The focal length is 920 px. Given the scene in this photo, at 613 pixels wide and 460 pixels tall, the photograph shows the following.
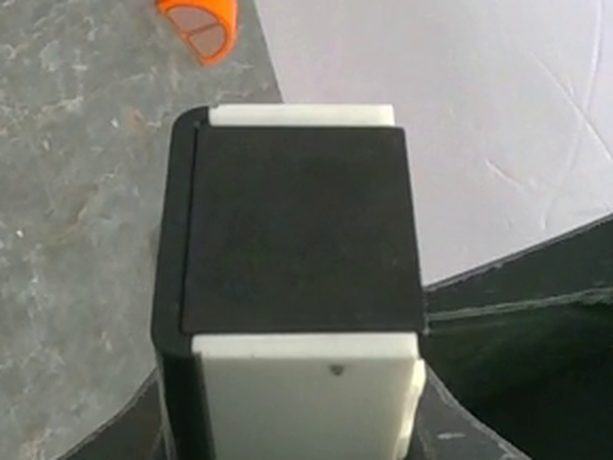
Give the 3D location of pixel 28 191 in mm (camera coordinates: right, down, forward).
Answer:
(-139, -19, 457)

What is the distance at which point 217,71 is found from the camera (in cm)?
69.4

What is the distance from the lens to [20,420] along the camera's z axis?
41.3 centimetres

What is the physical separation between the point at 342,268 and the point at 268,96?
27.92 inches

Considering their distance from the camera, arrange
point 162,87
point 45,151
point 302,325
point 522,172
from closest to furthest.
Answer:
point 302,325 → point 45,151 → point 162,87 → point 522,172

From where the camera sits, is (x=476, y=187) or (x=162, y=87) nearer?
(x=162, y=87)

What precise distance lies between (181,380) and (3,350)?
0.36 meters

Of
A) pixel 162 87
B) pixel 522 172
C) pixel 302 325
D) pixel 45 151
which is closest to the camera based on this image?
pixel 302 325

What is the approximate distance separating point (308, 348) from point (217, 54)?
1.993 ft

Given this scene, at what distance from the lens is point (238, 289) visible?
0.264 ft

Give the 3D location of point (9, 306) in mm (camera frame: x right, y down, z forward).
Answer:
(-138, 35, 425)

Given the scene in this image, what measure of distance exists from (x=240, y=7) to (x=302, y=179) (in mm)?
703

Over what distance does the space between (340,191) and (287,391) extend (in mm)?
19

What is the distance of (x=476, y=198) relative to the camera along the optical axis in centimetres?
80.1

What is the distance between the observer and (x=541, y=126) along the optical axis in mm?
774

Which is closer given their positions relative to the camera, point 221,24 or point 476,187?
point 221,24

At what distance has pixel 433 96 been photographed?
0.80 m

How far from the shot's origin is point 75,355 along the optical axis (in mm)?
461

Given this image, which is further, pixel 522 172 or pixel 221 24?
pixel 522 172

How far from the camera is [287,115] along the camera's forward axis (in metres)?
0.09

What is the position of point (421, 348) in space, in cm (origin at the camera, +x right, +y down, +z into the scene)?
(1.0, 1.0, 7.9)

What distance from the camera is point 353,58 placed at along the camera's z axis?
0.81 meters

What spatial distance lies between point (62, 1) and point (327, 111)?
46.9cm
